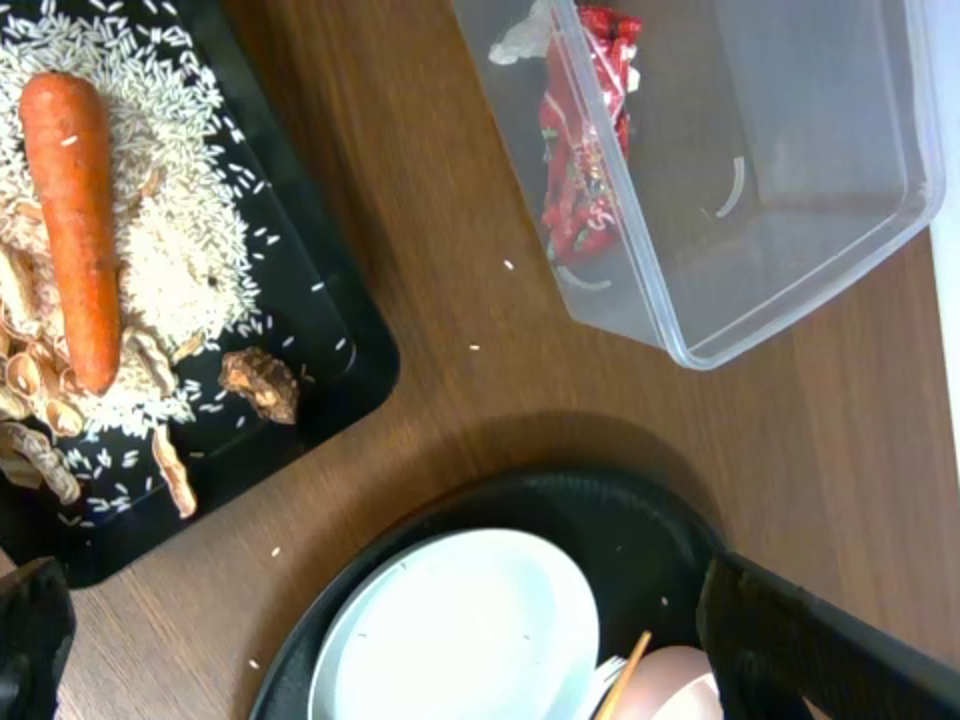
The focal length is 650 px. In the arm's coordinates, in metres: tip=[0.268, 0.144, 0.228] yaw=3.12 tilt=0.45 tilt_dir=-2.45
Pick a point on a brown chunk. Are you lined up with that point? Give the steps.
Brown chunk: pixel (259, 379)
Going straight down, the gripper lands at: (221, 354)
Error right in the picture: about 0.015 m
Error up in the picture: about -0.011 m
Picture right, in the arm's axes = (cos(yaw), sin(yaw)) = (cos(3.12), sin(3.12)) = (-1.000, 0.022)
Picture up, in the arm's axes = (-sin(yaw), cos(yaw)) = (-0.022, -1.000)
Move = error right * picture right + error up * picture up = 0.015 * (-1.000, 0.022) + (-0.011) * (-0.022, -1.000) = (-0.015, 0.011) m
Target = tip + move = (0.268, 0.144) + (-0.015, 0.011) = (0.253, 0.155) m
Length of the move = sqrt((-0.015)^2 + 0.011^2) = 0.019 m
Lined up (within 0.02 m)? 0.019 < 0.02, so yes
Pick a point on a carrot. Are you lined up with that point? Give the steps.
Carrot: pixel (63, 109)
Going straight down, the gripper lands at: (221, 354)
Error right in the picture: about -0.060 m
Error up in the picture: about 0.103 m
Picture right, in the arm's axes = (cos(yaw), sin(yaw)) = (cos(3.12), sin(3.12)) = (-1.000, 0.022)
Picture up, in the arm's axes = (-sin(yaw), cos(yaw)) = (-0.022, -1.000)
Move = error right * picture right + error up * picture up = -0.060 * (-1.000, 0.022) + 0.103 * (-0.022, -1.000) = (0.058, -0.104) m
Target = tip + move = (0.268, 0.144) + (0.058, -0.104) = (0.326, 0.040) m
Length of the move = sqrt(0.058^2 + (-0.104)^2) = 0.119 m
Lined up (within 0.02 m)? 0.119 >= 0.02, so no
